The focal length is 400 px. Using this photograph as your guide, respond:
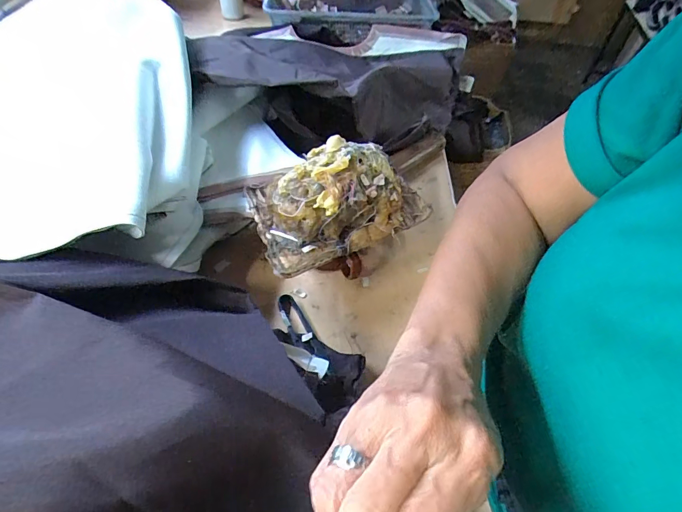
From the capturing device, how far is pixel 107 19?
0.484m

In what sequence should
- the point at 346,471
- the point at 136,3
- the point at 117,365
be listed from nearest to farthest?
1. the point at 346,471
2. the point at 117,365
3. the point at 136,3

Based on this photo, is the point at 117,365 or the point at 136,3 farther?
the point at 136,3

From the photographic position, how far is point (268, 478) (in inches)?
7.39

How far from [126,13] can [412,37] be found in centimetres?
45.4

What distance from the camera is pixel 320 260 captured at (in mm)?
343

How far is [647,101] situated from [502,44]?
6.965ft

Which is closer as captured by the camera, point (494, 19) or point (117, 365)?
point (117, 365)

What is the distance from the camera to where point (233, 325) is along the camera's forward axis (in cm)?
27.8

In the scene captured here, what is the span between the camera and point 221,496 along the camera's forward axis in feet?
0.575

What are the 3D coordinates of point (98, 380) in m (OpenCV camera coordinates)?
(-0.118, 0.060, 0.195)

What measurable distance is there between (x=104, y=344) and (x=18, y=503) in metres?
0.079

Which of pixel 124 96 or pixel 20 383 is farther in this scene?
pixel 124 96

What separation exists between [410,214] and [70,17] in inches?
18.91

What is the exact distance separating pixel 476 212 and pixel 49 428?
0.913 feet

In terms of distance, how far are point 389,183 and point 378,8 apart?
0.691m

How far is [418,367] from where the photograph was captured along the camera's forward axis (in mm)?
199

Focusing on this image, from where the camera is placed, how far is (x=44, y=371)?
0.195 meters

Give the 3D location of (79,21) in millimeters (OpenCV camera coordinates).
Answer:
(-320, -286, 490)

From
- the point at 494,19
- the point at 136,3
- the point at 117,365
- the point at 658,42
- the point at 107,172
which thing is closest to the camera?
the point at 117,365

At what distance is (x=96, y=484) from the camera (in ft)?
0.515

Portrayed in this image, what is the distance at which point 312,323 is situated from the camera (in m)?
0.386

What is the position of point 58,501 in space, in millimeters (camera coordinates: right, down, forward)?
(-105, 92, 150)
